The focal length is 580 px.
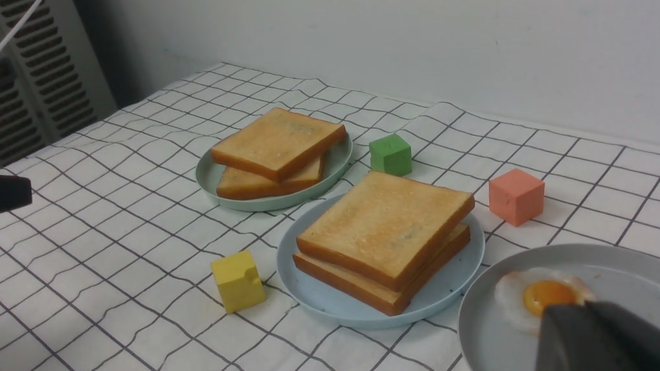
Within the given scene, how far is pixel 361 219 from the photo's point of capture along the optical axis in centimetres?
51.8

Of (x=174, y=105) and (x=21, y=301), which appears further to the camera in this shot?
(x=174, y=105)

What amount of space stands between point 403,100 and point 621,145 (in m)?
0.28

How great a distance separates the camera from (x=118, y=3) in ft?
3.85

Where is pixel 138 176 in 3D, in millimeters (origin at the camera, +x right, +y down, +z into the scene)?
(-240, -11, 742)

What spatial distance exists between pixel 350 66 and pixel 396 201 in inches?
14.47

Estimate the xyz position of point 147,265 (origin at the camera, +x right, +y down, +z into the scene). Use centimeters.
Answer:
(-18.1, 8.0, 58.4)

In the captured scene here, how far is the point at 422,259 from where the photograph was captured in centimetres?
46.6

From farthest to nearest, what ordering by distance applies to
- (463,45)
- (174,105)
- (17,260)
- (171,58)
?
(171,58) → (174,105) → (463,45) → (17,260)

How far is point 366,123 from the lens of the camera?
76.3 centimetres

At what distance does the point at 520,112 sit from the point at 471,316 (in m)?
0.34

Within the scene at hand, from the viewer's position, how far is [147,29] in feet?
3.77

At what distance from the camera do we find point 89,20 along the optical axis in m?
1.29

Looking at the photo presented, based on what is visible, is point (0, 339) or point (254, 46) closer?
point (0, 339)

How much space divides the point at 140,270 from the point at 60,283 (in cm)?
8.1

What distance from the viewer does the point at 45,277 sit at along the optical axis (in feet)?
1.96

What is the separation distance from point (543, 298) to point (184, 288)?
315mm

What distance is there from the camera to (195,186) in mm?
700

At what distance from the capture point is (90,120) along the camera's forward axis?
46.83 inches

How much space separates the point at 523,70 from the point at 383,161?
0.651 ft

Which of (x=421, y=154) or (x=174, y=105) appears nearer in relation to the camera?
(x=421, y=154)

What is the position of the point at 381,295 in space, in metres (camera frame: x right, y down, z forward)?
(0.041, 0.089, 0.467)

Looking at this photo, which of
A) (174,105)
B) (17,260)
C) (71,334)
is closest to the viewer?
(71,334)
